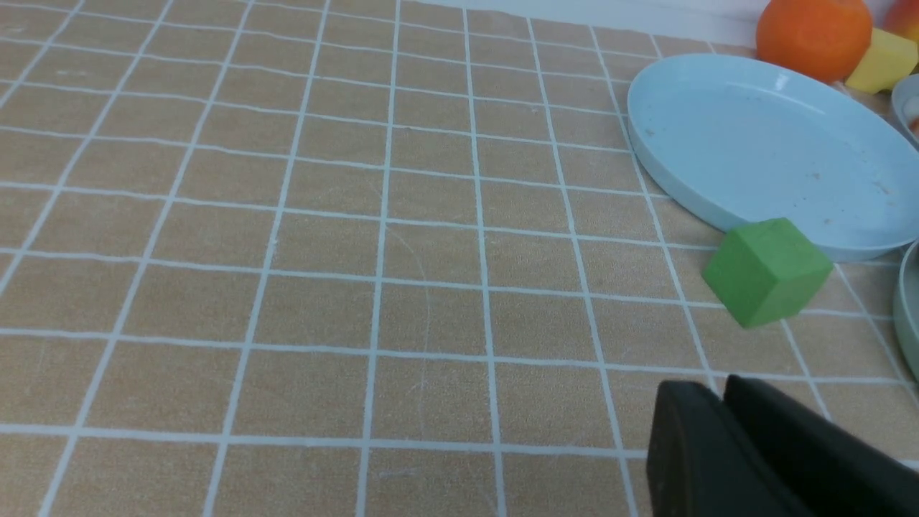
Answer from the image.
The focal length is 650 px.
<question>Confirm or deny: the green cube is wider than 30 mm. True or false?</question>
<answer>True</answer>
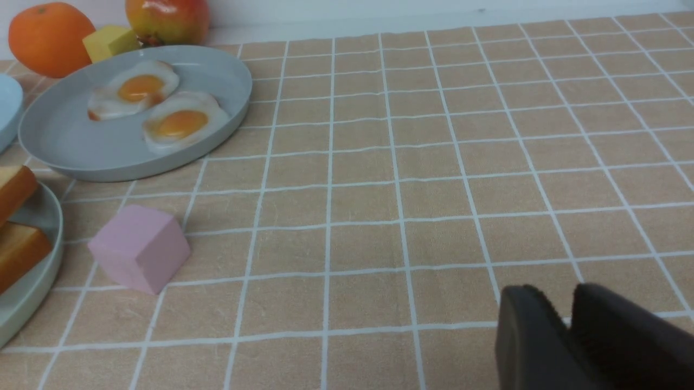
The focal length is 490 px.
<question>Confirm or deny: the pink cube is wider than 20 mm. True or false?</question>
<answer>True</answer>
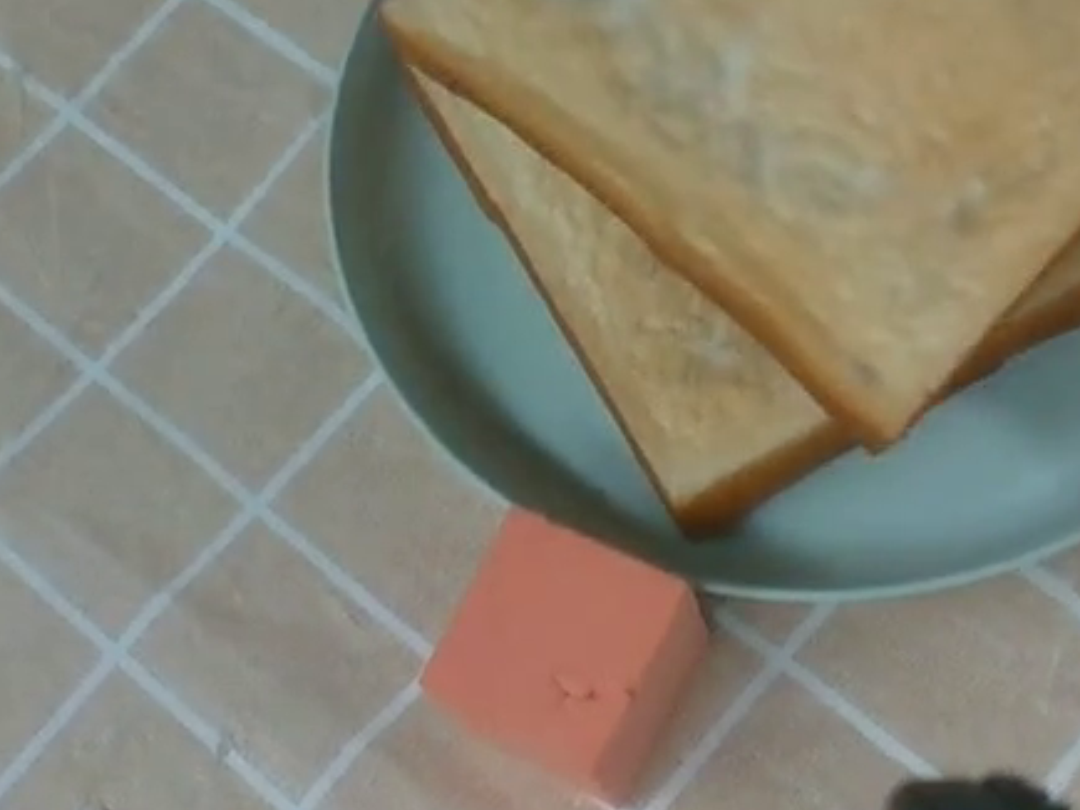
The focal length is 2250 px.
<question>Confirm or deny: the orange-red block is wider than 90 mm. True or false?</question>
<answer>False</answer>
